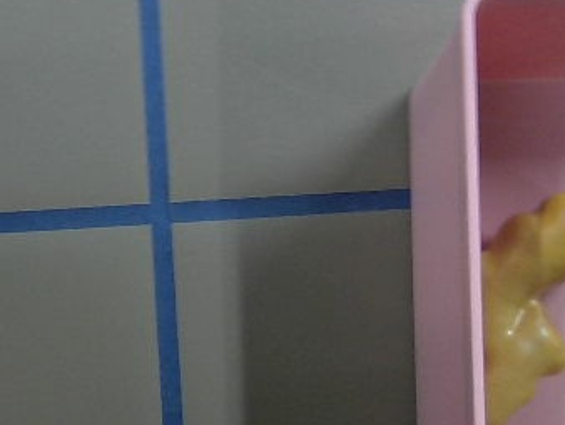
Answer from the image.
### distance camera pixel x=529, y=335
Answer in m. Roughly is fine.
Around 0.35 metres.

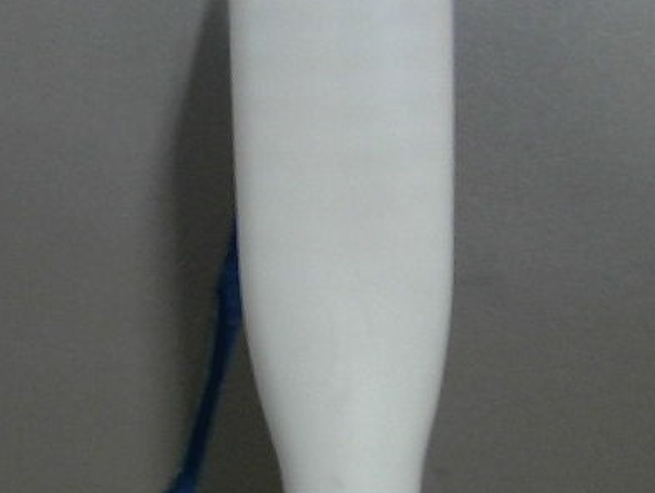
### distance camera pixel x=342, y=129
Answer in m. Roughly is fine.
Around 0.12 metres.

